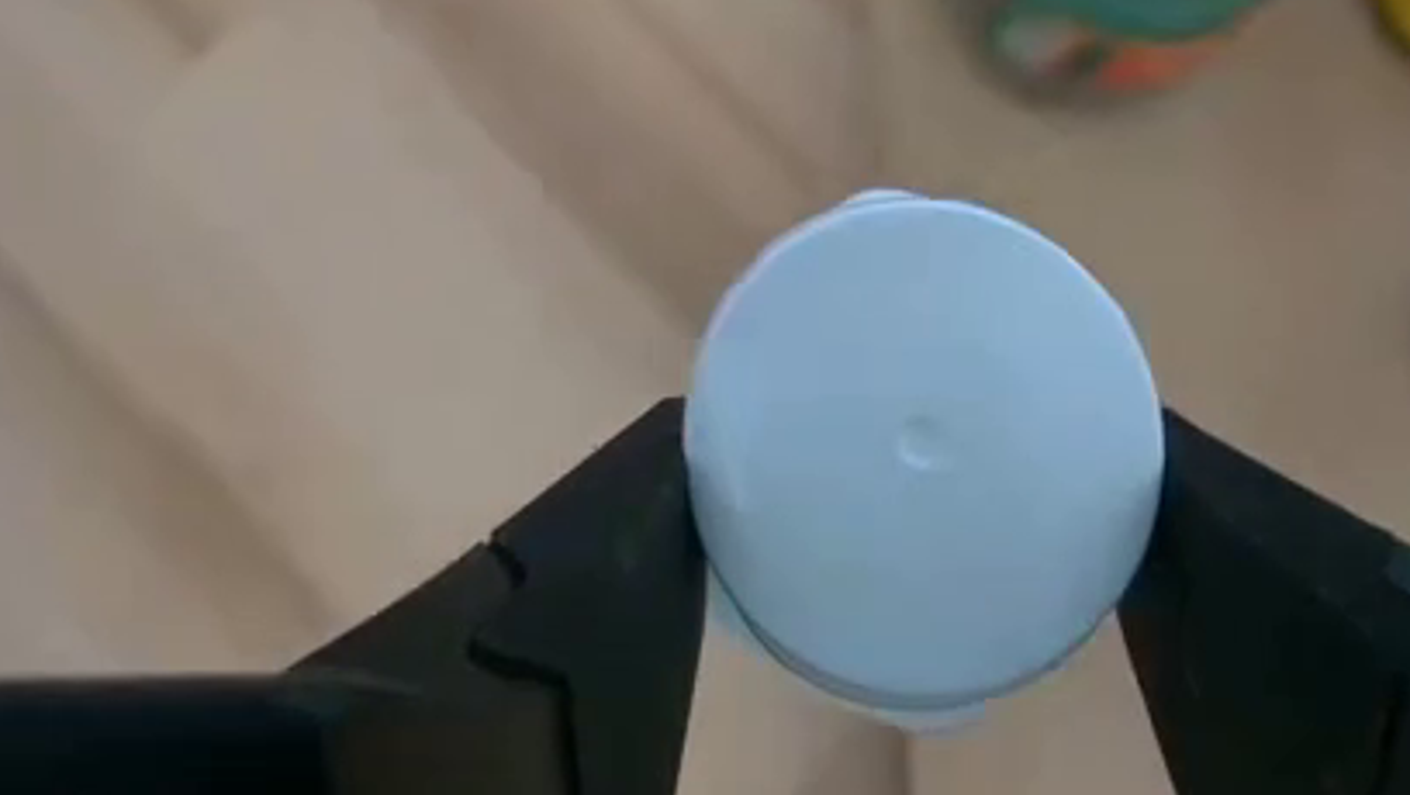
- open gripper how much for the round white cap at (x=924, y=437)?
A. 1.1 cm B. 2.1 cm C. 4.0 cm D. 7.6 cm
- C.
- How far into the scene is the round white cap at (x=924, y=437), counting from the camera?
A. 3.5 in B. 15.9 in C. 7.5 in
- A.
